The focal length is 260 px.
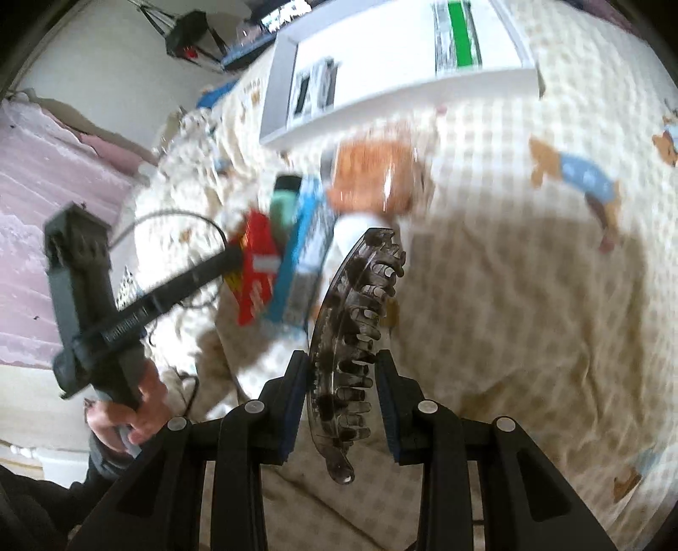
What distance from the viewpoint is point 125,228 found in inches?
40.92

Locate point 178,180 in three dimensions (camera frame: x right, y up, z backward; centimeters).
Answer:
(-33.0, 22.5, -42.3)

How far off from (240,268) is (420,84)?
179 millimetres

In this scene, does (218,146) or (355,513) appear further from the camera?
(218,146)

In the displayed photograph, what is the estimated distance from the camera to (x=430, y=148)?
0.153 meters

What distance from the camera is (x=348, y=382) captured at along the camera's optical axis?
0.346 ft

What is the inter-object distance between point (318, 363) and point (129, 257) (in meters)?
1.151

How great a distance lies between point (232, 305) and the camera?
0.260 m

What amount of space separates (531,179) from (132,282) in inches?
42.06

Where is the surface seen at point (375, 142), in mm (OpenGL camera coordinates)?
(23, 101, -157)

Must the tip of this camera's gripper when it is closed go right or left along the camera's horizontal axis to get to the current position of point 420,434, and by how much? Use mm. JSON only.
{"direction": "right", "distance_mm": 23}

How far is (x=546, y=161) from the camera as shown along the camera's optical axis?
0.099 meters

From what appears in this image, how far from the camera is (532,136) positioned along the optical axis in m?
0.102

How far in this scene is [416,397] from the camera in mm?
82

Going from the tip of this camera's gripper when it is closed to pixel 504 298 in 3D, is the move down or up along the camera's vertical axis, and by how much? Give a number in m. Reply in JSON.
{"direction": "up", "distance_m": 0.032}

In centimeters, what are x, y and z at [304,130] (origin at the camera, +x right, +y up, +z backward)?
(-3.4, 14.9, -20.9)

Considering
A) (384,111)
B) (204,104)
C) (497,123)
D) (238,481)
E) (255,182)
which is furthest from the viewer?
(204,104)

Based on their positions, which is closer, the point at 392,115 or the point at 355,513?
the point at 355,513

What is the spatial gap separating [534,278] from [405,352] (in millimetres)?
97

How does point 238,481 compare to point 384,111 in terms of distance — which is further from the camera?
point 384,111

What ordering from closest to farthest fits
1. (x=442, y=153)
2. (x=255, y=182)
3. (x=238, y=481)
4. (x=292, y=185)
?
(x=238, y=481)
(x=442, y=153)
(x=292, y=185)
(x=255, y=182)

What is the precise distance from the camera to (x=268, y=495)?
0.127 m

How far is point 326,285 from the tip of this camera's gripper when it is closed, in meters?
0.082

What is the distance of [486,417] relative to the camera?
138mm

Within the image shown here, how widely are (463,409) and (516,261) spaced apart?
10.3 centimetres

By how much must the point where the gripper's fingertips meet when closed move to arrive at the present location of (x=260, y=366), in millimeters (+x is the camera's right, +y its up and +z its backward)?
(-70, -28, -82)

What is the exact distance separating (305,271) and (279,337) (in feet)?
0.200
